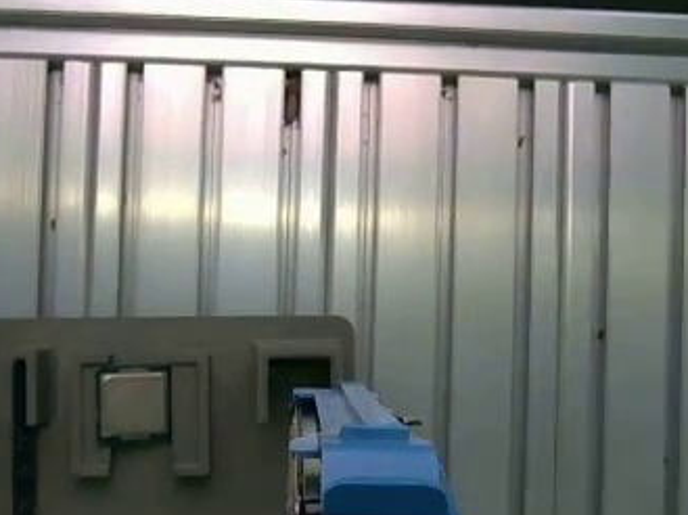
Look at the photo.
Input: In this picture, how far from the camera is the spot at column 337, row 57?
Output: 16.9 inches.
Input: Estimate depth: the spot at column 551, row 166.
Output: 17.1 inches.
Input: Tell me if the spot at column 30, row 465 is nearer to the camera than 7.8 inches. Write 1 for yes and 0 for no.
Output: 0
Input: What's the camera's distance to the spot at column 557, row 120?
Output: 17.3 inches.
Input: Could you estimate how far the spot at column 72, row 285 is from the camera?
Output: 16.1 inches.
Input: Judging from the image, how far is the spot at column 576, row 359 from the spot at column 551, row 166?
Output: 3.9 inches.
